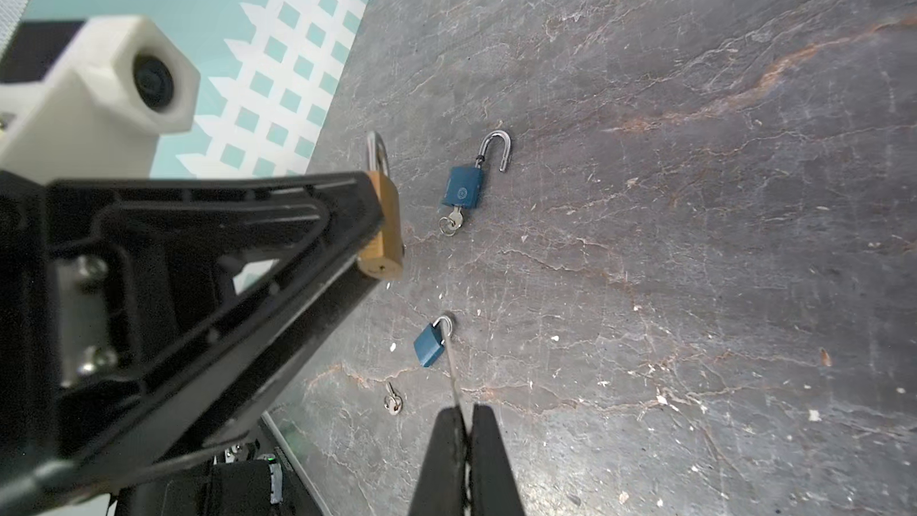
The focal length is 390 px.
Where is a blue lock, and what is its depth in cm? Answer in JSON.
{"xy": [429, 341], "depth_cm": 32.9}
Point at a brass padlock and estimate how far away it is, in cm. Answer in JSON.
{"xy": [383, 255], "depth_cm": 10.8}
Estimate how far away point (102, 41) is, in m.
0.130
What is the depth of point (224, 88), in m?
0.607
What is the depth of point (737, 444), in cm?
19.0
